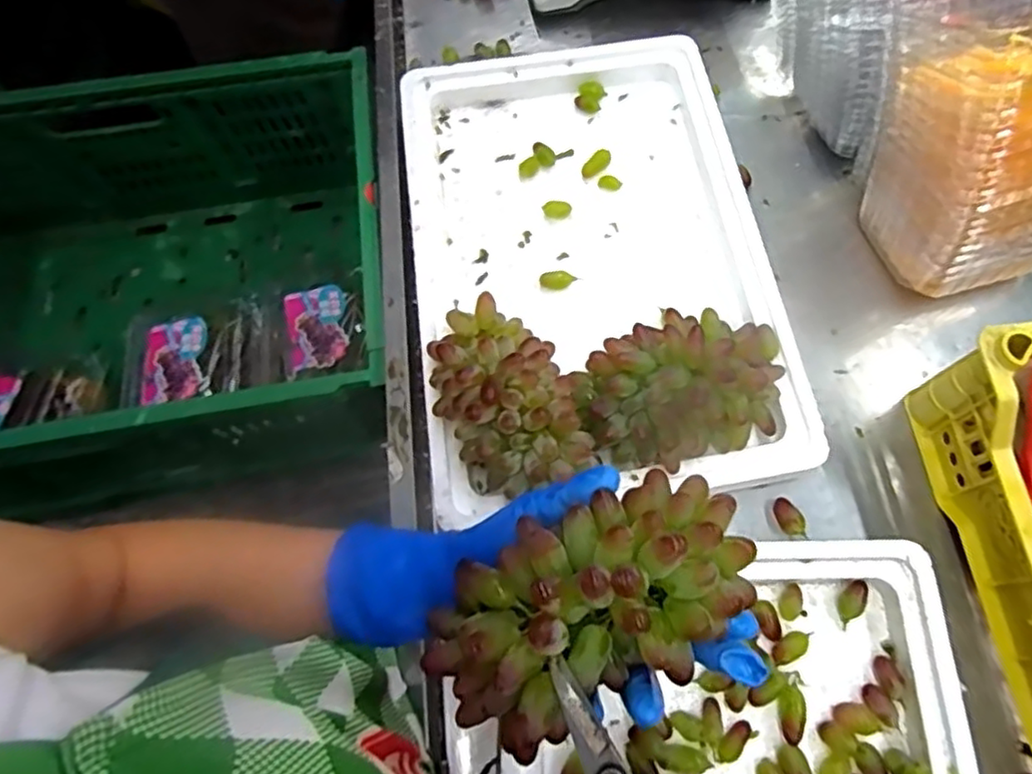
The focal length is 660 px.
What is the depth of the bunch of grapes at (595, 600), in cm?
27.8
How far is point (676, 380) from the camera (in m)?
0.470
